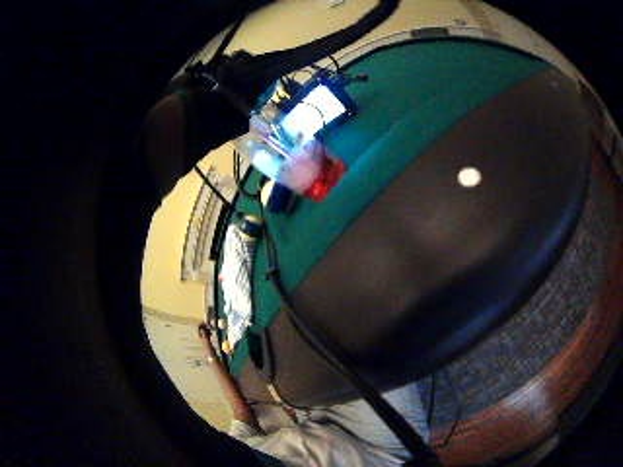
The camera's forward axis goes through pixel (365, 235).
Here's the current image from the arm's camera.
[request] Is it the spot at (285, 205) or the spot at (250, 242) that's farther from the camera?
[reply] the spot at (250, 242)
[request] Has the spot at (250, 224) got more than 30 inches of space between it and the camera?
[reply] no
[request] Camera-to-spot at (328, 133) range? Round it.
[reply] 10 inches
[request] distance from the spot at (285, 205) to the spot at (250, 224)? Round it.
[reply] 5 inches
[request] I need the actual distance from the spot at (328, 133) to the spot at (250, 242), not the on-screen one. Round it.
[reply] 11 inches
